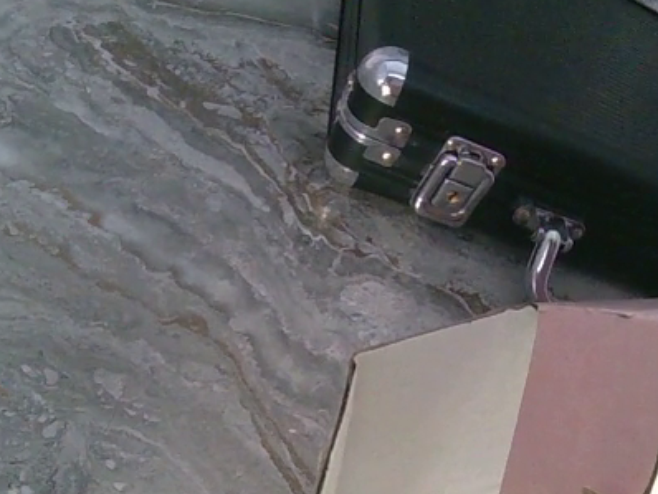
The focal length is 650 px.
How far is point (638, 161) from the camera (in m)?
0.284
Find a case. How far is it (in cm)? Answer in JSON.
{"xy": [514, 99], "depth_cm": 26.4}
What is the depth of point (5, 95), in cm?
23.3
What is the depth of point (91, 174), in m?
0.231
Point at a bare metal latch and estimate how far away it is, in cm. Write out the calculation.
Position in the image: (460, 177)
Edges: (434, 220), (479, 145)
Apparent span = √((479 - 434)² + (220 - 145)²) = 87 px
Physical span ≈ 3.8 cm
Distance = focal length · physical span / apparent span = 650 · 3.8 / 87 = 28.4 cm
